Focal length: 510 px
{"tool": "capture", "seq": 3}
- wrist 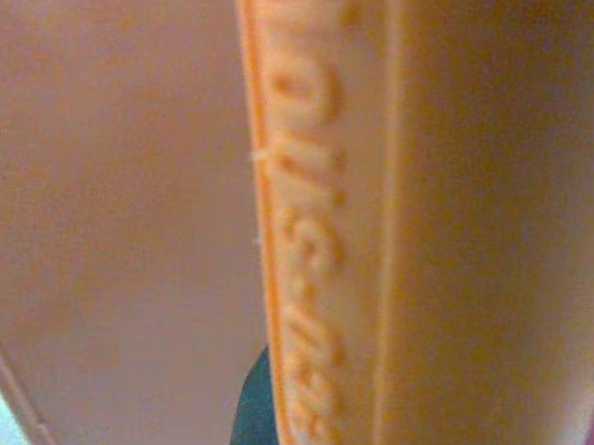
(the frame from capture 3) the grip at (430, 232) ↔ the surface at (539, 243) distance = 1.0 centimeters
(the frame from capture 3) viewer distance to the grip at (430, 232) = 4.8 centimeters
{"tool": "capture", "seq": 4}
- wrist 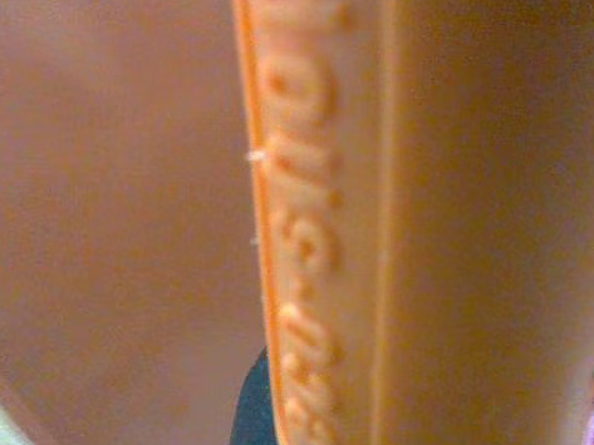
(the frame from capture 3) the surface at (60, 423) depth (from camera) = 91.1 centimeters
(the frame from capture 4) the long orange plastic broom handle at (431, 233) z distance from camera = 4.8 centimeters
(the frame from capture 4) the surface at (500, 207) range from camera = 4.5 centimeters
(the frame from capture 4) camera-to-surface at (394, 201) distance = 4.8 centimeters
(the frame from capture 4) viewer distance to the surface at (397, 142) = 4.6 centimeters
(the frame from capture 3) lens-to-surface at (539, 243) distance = 4.6 centimeters
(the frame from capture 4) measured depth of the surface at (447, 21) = 4.1 centimeters
